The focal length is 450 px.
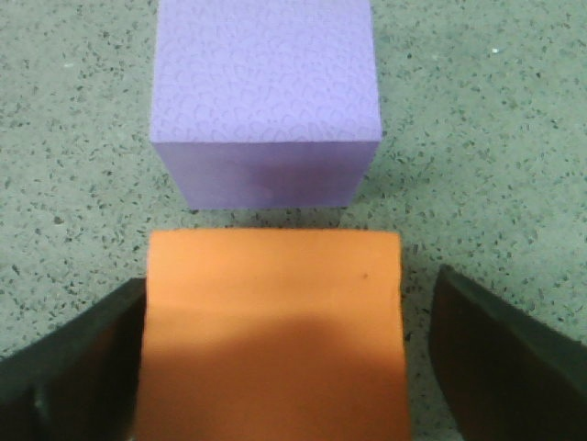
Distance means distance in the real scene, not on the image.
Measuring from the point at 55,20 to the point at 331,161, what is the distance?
147 millimetres

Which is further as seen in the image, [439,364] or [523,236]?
[523,236]

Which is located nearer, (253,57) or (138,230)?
(253,57)

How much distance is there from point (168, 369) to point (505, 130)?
6.23 inches

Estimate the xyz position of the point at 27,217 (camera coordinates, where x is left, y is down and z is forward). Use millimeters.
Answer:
(99, 6, 168)

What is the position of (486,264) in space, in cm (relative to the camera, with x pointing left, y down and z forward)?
(-7.1, 2.4, 16.8)

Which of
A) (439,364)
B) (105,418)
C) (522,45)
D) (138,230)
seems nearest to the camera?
(105,418)

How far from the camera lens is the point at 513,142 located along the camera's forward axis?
0.184 meters

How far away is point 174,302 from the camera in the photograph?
0.338 ft

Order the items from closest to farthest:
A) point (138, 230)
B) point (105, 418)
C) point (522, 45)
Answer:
point (105, 418) < point (138, 230) < point (522, 45)

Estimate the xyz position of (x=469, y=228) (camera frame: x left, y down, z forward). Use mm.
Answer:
(-66, 11, 172)

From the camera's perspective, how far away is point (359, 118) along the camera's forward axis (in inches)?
4.66

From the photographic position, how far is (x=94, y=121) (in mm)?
181

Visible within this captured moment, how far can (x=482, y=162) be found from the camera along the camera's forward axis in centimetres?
18.1

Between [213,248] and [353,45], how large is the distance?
68mm

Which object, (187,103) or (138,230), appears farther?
(138,230)

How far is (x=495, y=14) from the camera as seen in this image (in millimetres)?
205

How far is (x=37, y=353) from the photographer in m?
0.073

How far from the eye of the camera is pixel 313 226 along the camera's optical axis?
0.170 metres

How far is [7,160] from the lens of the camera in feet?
0.573

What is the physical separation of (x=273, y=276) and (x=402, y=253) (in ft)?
0.251

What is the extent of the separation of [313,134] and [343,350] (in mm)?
53

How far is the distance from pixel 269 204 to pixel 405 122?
67mm
